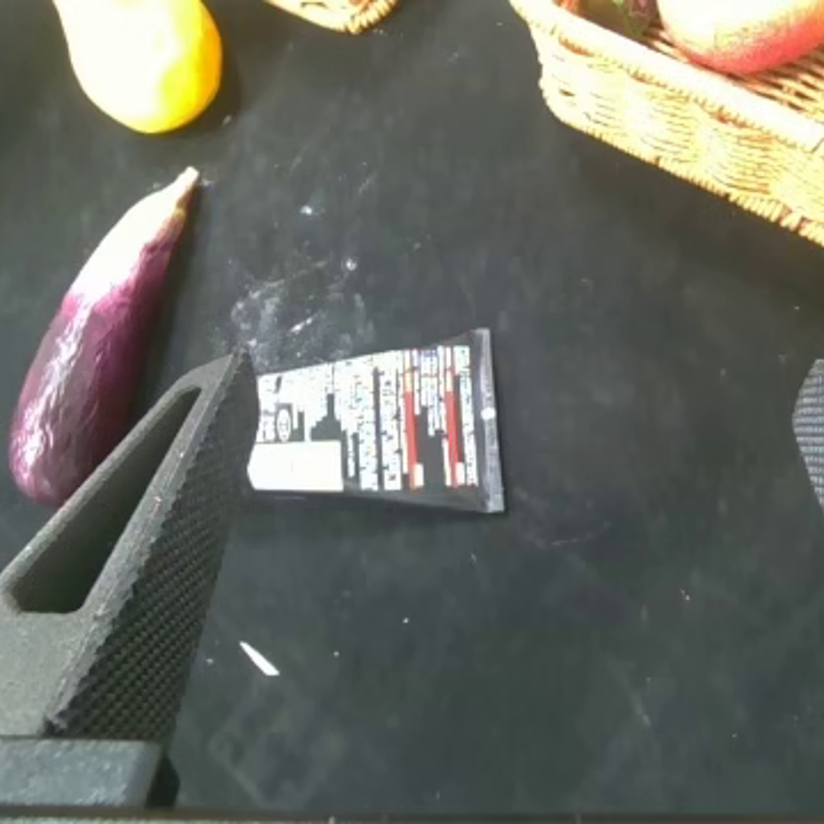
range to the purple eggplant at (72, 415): 33.1cm
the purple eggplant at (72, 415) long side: 14.5cm
